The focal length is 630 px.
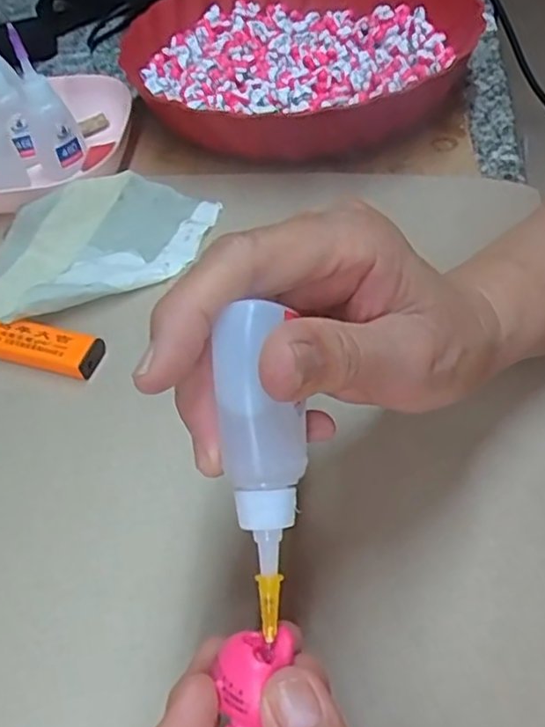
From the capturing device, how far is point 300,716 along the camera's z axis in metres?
0.158

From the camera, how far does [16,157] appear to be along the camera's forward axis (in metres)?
0.440

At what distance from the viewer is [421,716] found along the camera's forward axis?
213 mm

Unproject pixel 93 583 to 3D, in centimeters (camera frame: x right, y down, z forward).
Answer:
(-7.4, 9.2, 26.0)

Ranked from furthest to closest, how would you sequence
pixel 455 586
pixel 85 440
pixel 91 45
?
pixel 91 45, pixel 85 440, pixel 455 586

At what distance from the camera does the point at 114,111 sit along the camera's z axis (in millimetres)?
483

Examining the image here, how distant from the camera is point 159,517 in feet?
0.895

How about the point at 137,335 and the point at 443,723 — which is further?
the point at 137,335

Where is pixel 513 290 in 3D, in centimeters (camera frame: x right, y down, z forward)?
(9.6, -2.9, 25.2)

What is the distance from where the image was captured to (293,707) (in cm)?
15.9

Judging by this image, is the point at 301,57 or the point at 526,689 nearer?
the point at 526,689

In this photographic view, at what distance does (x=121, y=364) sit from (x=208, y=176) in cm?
16.0

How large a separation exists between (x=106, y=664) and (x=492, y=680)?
14.4 cm

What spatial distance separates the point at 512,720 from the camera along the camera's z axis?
0.696ft

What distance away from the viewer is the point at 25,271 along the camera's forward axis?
0.376m

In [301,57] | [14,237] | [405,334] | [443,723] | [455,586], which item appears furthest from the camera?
[301,57]

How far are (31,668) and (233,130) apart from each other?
0.303 meters

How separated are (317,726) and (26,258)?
31.3cm

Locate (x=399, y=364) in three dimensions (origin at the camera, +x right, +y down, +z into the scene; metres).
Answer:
(0.037, 0.001, 0.182)

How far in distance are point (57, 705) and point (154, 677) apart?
0.037m

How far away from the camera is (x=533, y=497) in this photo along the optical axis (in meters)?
0.265

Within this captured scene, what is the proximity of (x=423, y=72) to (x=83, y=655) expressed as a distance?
0.428 meters

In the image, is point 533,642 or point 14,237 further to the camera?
point 14,237
